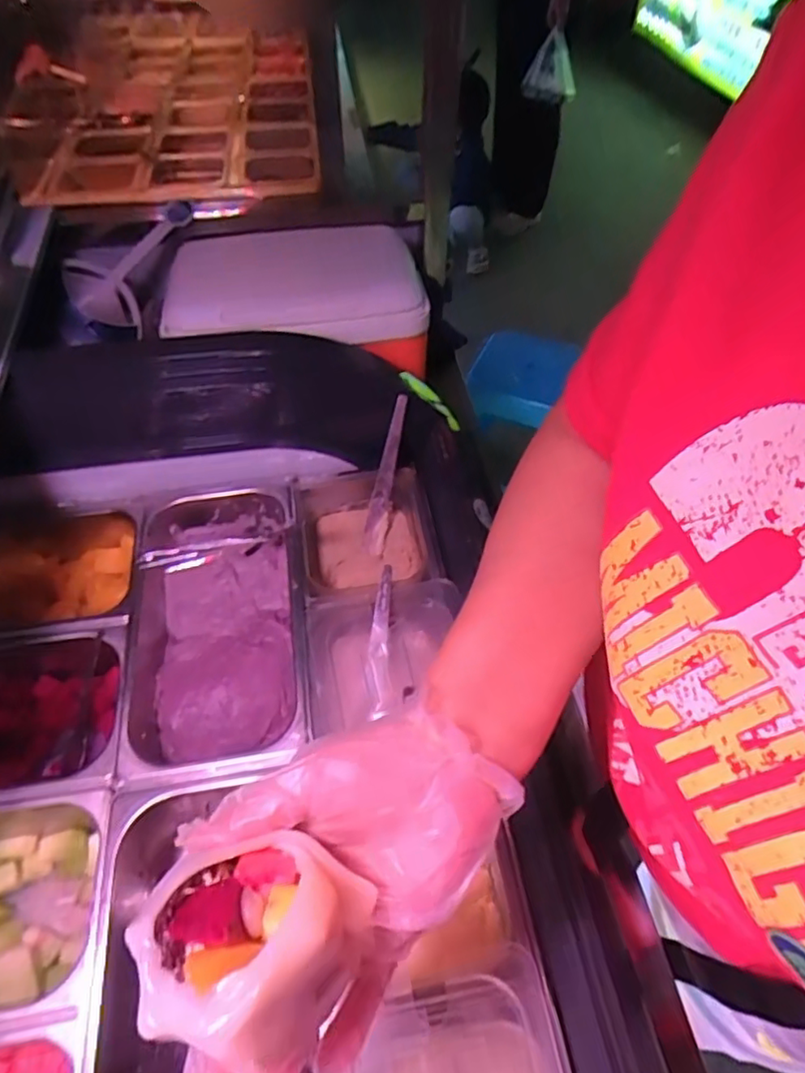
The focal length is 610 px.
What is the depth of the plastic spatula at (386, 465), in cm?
71.6
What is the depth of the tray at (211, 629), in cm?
63.6
